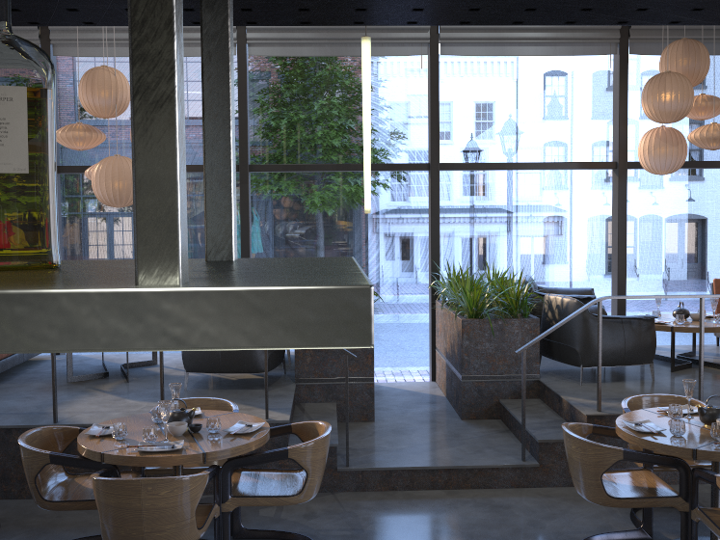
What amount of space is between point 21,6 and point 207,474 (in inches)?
131

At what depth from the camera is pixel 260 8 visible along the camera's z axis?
130 centimetres

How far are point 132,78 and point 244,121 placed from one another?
28.9 ft

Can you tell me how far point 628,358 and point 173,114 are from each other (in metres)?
7.23

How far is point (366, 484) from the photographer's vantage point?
6.20 metres

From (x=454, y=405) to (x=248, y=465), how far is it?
3.63 m

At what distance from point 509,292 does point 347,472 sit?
8.10 ft

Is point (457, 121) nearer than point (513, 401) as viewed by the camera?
No

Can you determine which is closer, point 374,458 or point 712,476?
point 712,476

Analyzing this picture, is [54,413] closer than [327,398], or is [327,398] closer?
[54,413]

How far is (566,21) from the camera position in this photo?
1.41 m

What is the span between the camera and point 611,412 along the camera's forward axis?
6287 mm

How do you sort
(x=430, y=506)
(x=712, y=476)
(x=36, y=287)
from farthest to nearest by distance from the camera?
(x=430, y=506)
(x=712, y=476)
(x=36, y=287)

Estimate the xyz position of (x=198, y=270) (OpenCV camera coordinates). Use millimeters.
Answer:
(-136, 0, 717)

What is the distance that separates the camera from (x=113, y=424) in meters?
4.80

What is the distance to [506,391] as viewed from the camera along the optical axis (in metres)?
7.60

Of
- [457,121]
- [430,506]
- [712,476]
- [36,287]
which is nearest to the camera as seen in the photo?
[36,287]

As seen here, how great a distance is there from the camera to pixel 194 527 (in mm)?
4214

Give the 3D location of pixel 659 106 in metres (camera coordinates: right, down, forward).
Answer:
(2.75, -1.50, 7.83)

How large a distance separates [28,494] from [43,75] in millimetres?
6037

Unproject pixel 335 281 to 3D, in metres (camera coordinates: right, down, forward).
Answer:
(-0.02, 0.01, 0.58)

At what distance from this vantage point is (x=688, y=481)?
4.66 m

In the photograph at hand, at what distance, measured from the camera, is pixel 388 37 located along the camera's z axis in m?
9.15
